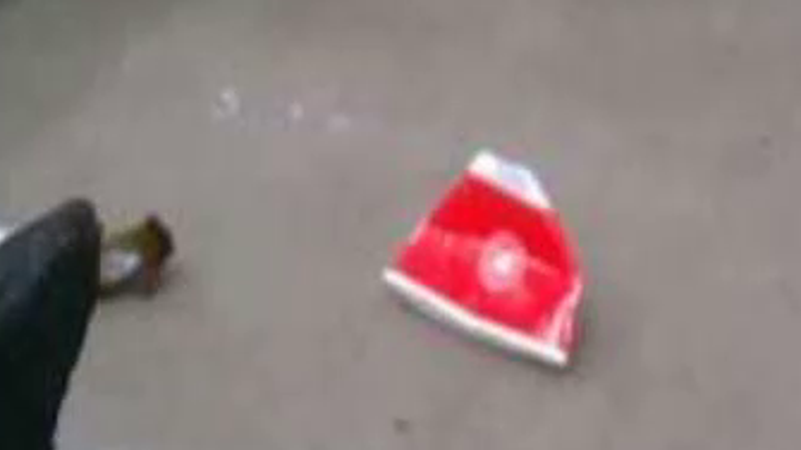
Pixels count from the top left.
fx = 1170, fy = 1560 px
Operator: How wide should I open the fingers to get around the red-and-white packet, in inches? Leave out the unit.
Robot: 5.4
